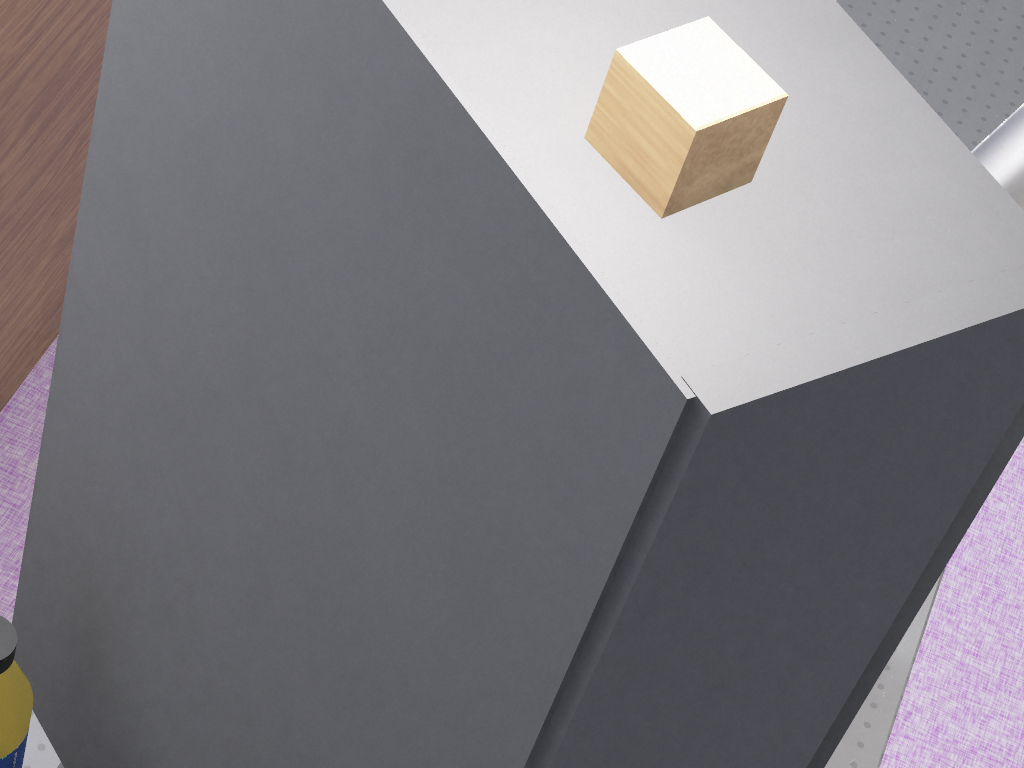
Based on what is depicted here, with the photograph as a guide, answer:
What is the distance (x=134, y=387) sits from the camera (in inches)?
46.80

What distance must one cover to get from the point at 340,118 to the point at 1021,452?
77.76 inches

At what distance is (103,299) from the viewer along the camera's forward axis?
1.192 meters

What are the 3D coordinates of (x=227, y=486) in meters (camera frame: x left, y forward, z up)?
(0.127, 1.129, -0.046)

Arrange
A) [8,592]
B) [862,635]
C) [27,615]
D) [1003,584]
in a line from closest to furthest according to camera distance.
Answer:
[862,635]
[27,615]
[8,592]
[1003,584]

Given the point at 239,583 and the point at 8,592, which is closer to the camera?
the point at 239,583

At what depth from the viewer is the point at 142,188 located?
1.121 metres

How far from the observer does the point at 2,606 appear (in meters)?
2.359

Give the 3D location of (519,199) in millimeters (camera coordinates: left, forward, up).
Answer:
(-3, 862, 63)

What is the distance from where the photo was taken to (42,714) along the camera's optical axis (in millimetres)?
1426

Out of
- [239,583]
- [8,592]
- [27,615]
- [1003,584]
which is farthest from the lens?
[1003,584]

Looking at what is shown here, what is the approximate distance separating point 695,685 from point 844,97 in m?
0.231

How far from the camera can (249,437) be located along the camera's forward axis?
109.6cm

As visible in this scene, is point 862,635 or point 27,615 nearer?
point 862,635

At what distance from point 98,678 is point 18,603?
0.329 feet

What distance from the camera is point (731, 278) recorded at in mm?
852

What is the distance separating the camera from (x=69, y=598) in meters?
1.339

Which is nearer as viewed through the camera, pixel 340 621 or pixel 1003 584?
pixel 340 621

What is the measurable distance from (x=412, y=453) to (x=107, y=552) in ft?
1.137

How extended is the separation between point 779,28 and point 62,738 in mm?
665

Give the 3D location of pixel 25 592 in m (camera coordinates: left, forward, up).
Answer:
(0.267, 1.395, -0.115)

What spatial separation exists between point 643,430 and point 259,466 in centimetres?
30.1

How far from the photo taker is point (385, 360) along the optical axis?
3.194 feet
